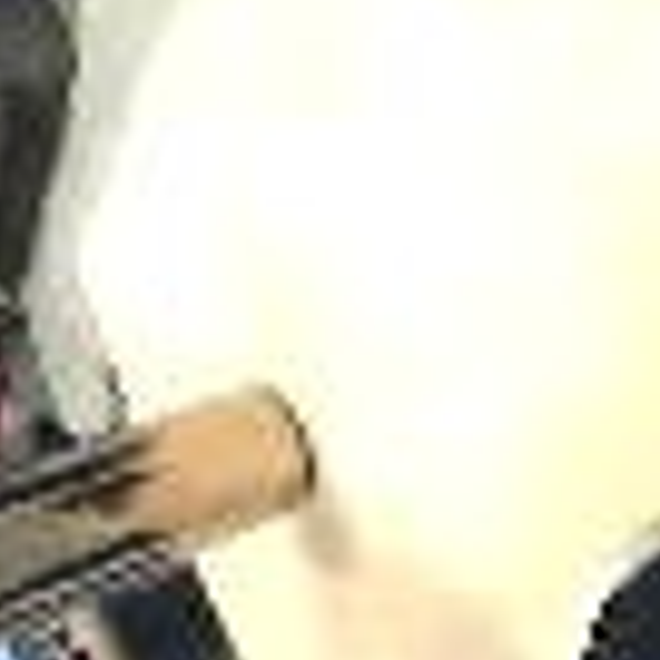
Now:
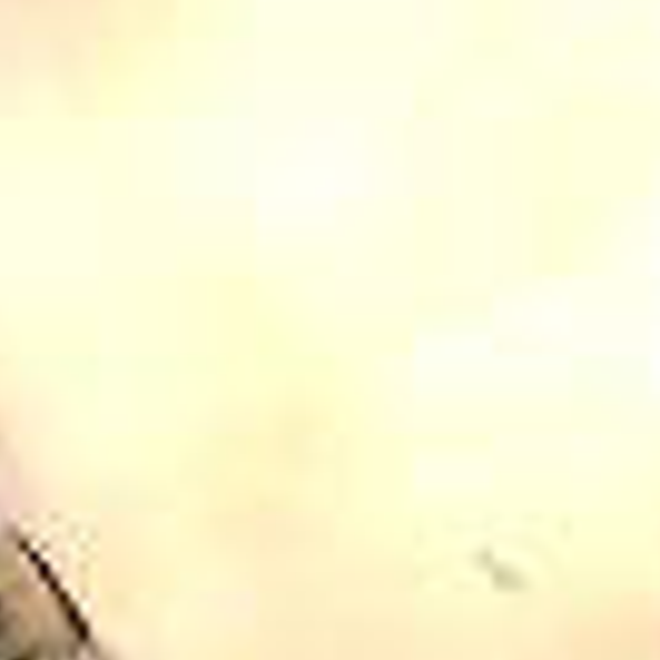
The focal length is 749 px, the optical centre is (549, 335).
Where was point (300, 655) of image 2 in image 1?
[636, 382]
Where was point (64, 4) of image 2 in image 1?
out of view
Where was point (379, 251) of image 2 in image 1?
out of view
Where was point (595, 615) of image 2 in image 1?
out of view
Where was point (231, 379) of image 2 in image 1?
out of view
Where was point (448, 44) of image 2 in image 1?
out of view
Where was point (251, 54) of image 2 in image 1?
out of view
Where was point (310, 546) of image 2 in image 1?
out of view
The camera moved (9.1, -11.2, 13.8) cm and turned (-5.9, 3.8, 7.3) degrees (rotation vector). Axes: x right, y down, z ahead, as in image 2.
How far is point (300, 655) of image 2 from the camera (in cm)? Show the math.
In image 1: (636, 382)
Lens distortion: too large to triangulate
Depth ≈ 20.6 cm
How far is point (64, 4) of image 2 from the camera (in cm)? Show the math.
In image 1: out of view, so can't triangulate
Depth ≈ 14.6 cm
